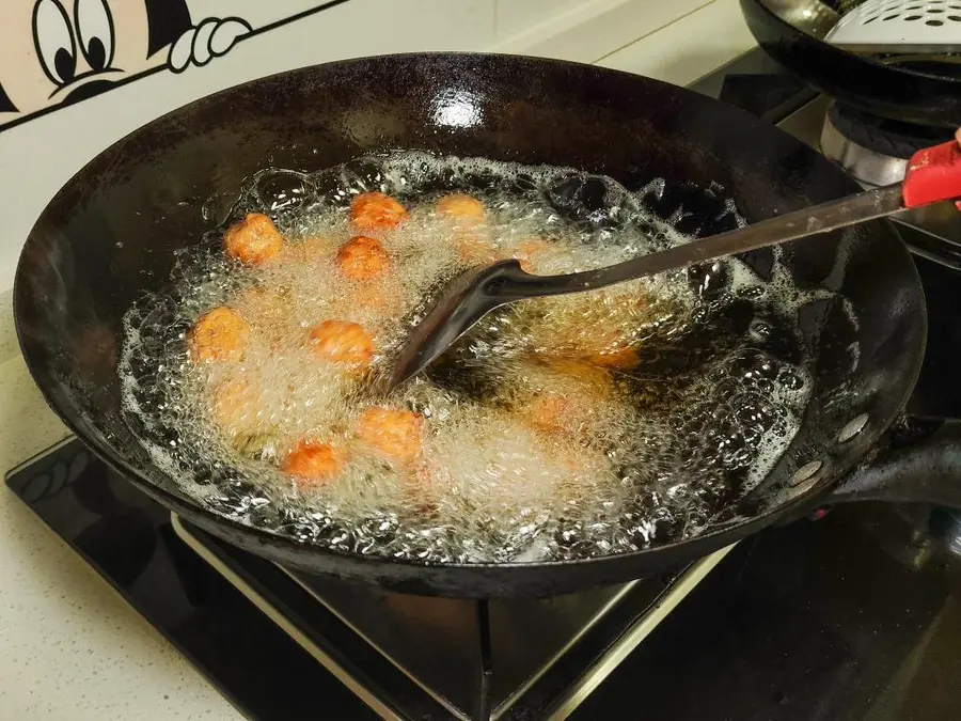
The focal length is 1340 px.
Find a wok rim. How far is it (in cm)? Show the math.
Position in the image: (378, 561)
Edge pixels: (26, 362), (903, 407)
Apparent span = sqrt((903 - 26)^2 + (407 - 362)^2) = 878 px
Physical span: about 28.2 cm
Depth = focal length * physical span / apparent span = 1340 * 28.2 / 878 = 43.0 cm
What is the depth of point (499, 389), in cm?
55.8
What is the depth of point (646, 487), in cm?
52.1
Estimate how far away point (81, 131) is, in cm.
60.7
